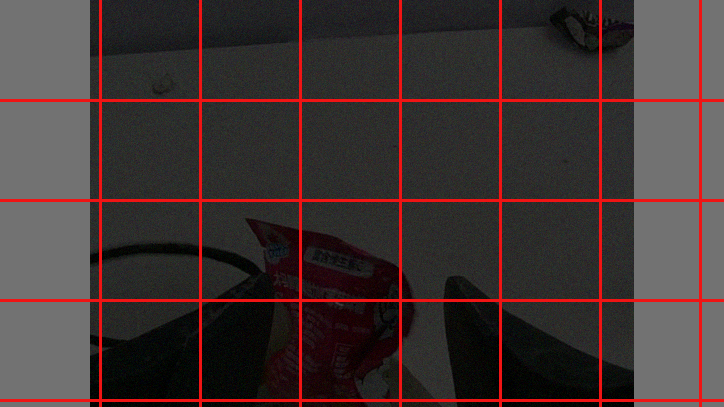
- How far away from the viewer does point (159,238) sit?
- 0.434 meters
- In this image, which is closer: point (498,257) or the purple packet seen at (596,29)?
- point (498,257)
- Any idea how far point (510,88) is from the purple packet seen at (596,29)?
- 0.152 meters
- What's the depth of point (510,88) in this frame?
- 0.587 meters
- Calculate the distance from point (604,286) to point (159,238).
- 0.452 meters
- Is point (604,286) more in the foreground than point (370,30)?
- yes
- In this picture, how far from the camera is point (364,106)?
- 0.541 meters
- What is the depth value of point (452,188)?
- 0.504 meters
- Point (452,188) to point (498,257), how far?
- 0.090 meters
